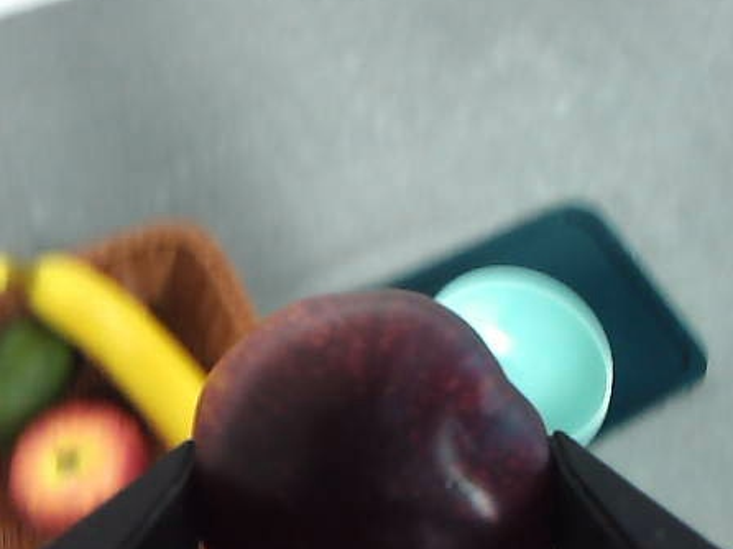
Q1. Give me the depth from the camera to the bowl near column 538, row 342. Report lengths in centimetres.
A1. I'd estimate 49.4 cm.

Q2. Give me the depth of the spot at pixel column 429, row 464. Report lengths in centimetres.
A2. 9.7 cm.

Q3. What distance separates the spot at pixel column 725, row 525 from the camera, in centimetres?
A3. 47.6 cm or so.

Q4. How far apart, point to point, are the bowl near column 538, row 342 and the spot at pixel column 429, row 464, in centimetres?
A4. Roughly 41.2 cm in a straight line.

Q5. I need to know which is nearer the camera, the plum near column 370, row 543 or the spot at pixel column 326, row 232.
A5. the plum near column 370, row 543

